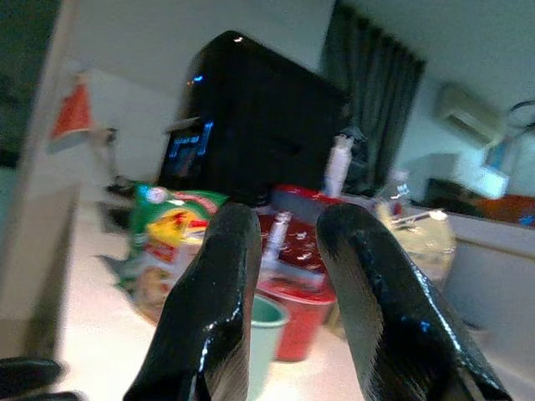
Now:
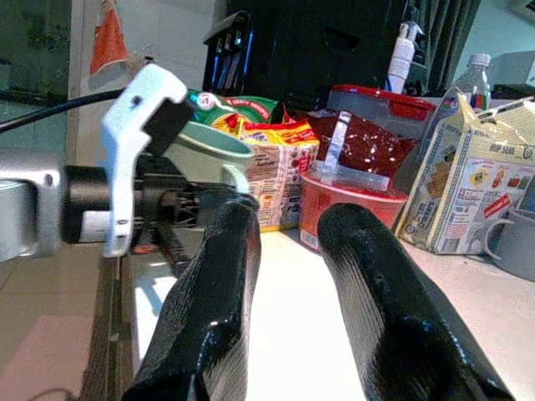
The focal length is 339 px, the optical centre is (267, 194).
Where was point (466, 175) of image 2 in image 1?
hidden
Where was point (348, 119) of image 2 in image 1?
[287, 219]
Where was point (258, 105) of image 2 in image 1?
[206, 201]
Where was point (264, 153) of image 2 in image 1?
hidden
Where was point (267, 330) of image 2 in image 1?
out of view
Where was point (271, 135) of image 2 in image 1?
hidden
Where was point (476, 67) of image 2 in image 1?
[396, 181]
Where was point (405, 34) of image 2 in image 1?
[339, 145]
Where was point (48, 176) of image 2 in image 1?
out of view
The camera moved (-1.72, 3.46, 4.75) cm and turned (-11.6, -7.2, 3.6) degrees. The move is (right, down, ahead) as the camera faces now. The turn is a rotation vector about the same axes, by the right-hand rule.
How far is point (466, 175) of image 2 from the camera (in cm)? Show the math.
Match in image 1: hidden, so can't triangulate
Estimated depth ~ 45.0 cm
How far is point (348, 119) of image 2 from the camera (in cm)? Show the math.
Match in image 1: (287, 219)
Lens distortion: small
Corrected for the turn = (287, 219) rotated by (11.6, 7.2, -3.6) degrees = (330, 147)
Parallax in y = 147 - 119 = 28 px
Pixels from centre = 147 - 194 = -47 px
Depth = (focal length * move down - pixels from centre * move ahead) / parallax = (339 * 3.46 - (-47) * 4.75) / 28 = (1172.94 - (-223.25)) / 28 = 1396.19 / 28 = 49.9 cm
